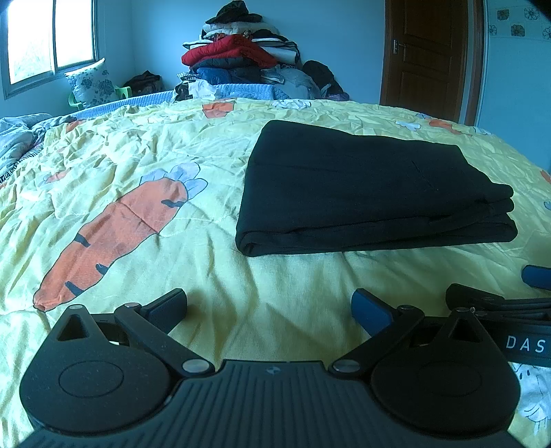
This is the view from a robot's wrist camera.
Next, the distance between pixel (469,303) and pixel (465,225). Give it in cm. That's roughly 9.0 centimeters.
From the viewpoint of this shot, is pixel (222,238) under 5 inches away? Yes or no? no
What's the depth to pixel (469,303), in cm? Pixel (469,303) sits about 11.3 centimeters away.
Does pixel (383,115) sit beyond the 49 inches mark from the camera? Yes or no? no
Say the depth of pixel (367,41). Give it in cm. I'd estimate 174.9 centimeters.
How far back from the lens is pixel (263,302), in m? About 0.146 meters.
